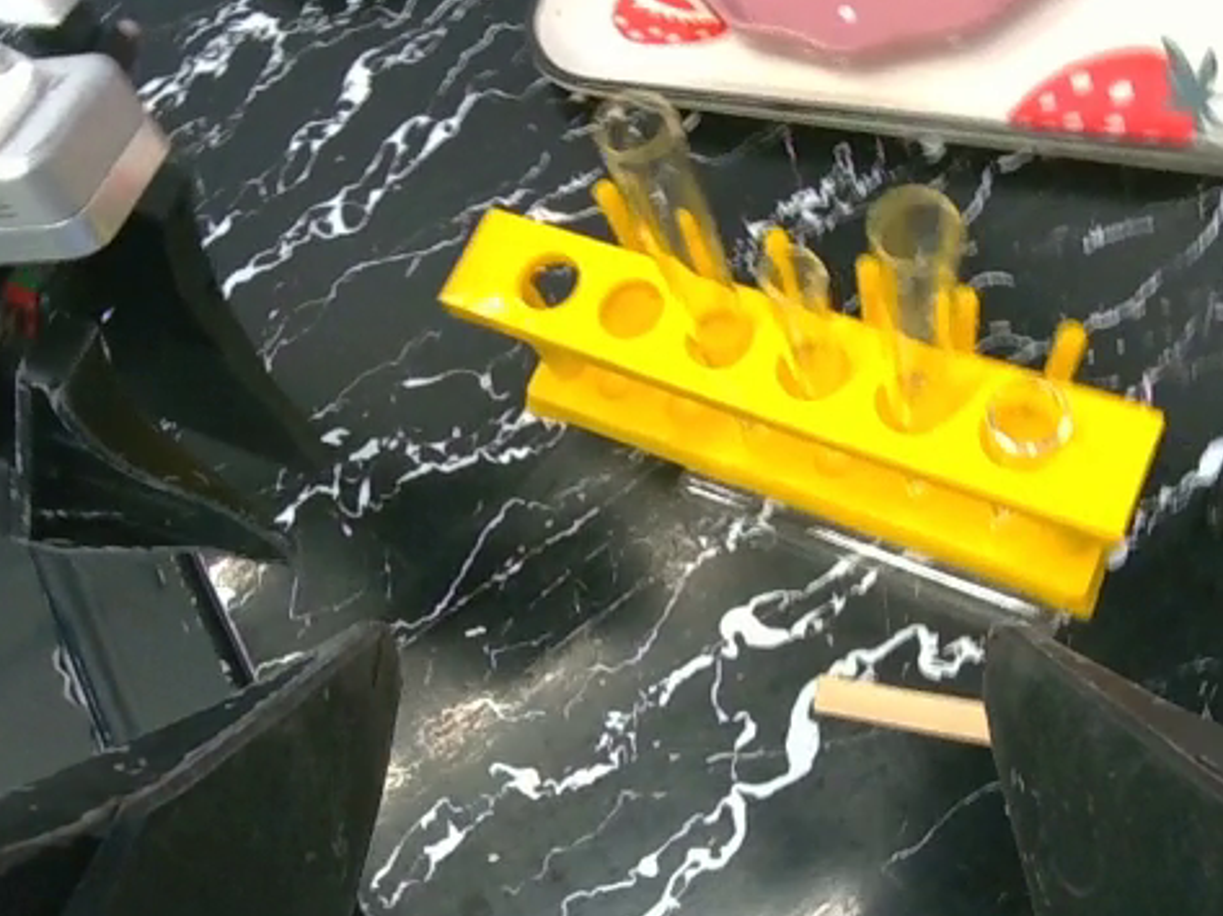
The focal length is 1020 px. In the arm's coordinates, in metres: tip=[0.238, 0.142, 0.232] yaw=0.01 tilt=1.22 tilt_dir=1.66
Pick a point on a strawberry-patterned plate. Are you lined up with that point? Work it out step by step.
Strawberry-patterned plate: at (1182, 24)
Where the gripper would land if lowered straight down: (837, 779)
Gap right in the picture ≈ 0.159 m
Gap up in the picture ≈ 0.293 m
Picture right, in the arm's axes = (cos(yaw), sin(yaw)) = (cos(0.01), sin(0.01)) = (1.000, 0.010)
Picture up, in the arm's axes = (-sin(yaw), cos(yaw)) = (-0.010, 1.000)
Move = gap right × picture right + gap up × picture up = 0.159 × (1.000, 0.010) + 0.293 × (-0.010, 1.000) = (0.156, 0.295) m
Goal = tip + move = (0.238, 0.142) + (0.156, 0.295) = (0.394, 0.437) m
Distance to move = √(0.156² + 0.295²) = 0.334 m
Lined up (within 0.02 m)? 0.334 ≥ 0.02, so no
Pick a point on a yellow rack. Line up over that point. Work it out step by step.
Yellow rack: at (934, 467)
Where the gripper would land if lowered straight down: (837, 779)
Gap right in the picture ≈ 0.041 m
Gap up in the picture ≈ 0.078 m
Picture right, in the arm's axes = (cos(yaw), sin(yaw)) = (cos(0.01), sin(0.01)) = (1.000, 0.010)
Picture up, in the arm's axes = (-sin(yaw), cos(yaw)) = (-0.010, 1.000)
Move = gap right × picture right + gap up × picture up = 0.041 × (1.000, 0.010) + 0.078 × (-0.010, 1.000) = (0.040, 0.078) m
Goal = tip + move = (0.238, 0.142) + (0.040, 0.078) = (0.278, 0.220) m
Distance to move = √(0.040² + 0.078²) = 0.088 m
Lined up before the move (within 0.02 m)? 0.088 ≥ 0.02, so no
